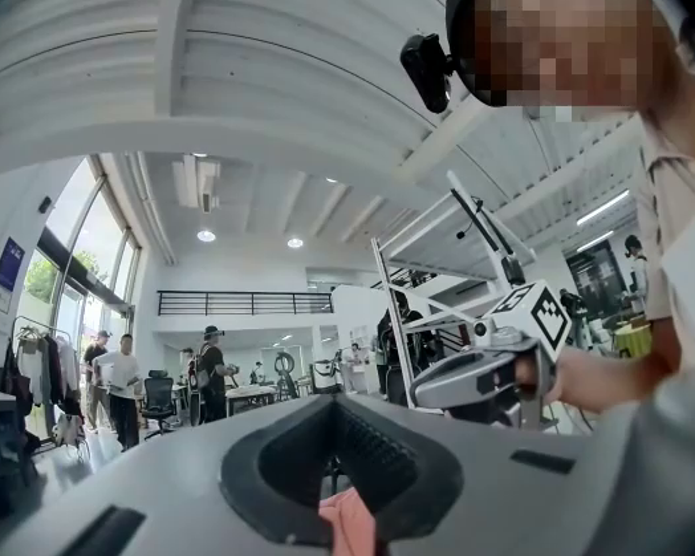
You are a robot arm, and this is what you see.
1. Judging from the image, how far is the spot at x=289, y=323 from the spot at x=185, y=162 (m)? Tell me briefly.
5.61 metres
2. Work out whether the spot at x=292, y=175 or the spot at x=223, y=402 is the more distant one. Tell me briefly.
It's the spot at x=292, y=175.
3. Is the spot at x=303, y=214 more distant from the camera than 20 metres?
Nope
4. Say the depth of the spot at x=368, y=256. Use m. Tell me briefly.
I'd estimate 9.65 metres.
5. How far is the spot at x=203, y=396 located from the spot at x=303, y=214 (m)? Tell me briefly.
My estimate is 6.47 metres.
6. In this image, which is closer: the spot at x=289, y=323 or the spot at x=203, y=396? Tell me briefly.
The spot at x=203, y=396 is in front.
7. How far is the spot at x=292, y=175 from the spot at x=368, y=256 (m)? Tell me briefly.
Roughly 5.34 metres.
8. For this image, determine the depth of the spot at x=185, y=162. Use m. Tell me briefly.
The camera is 3.28 metres from the spot at x=185, y=162.
